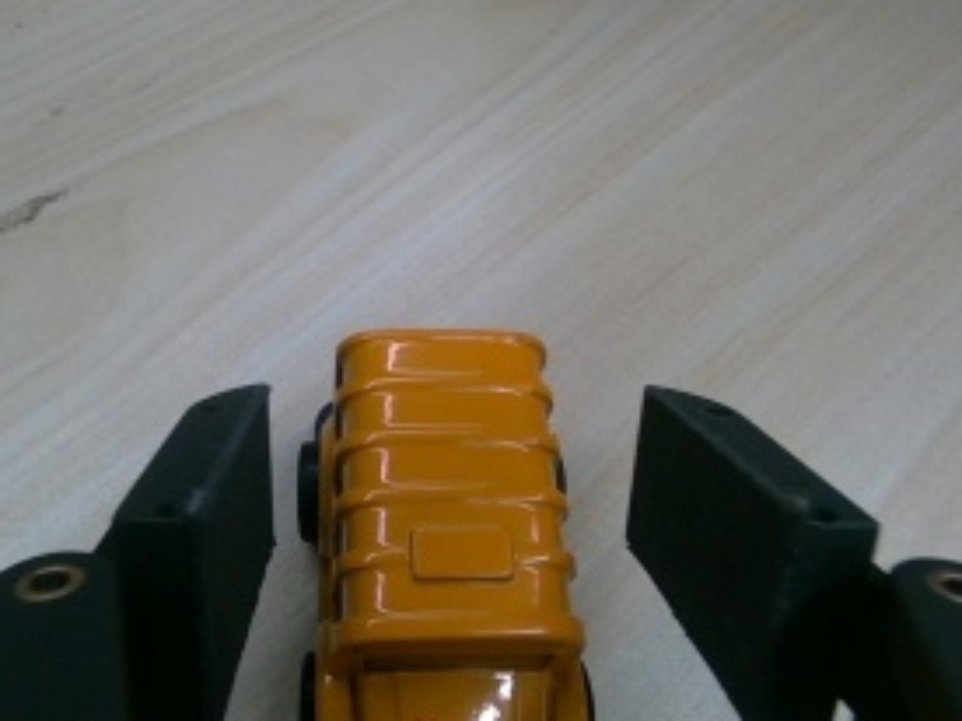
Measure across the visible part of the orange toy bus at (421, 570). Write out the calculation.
Physical size ≈ 2.7 cm
Edges: (323, 570), (571, 570)
Size in pixels = 571 - 323 = 248 px
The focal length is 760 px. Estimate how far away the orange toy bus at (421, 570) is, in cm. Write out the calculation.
Depth = focal length · physical size / size in pixels = 760 · 2.7 / 248 = 8.3 cm
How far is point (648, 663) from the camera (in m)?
0.122
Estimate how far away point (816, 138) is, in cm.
18.0
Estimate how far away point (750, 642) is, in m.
0.074
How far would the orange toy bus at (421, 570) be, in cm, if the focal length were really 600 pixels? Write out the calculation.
Depth = focal length · physical size / size in pixels = 600 · 2.7 / 248 = 6.5 cm
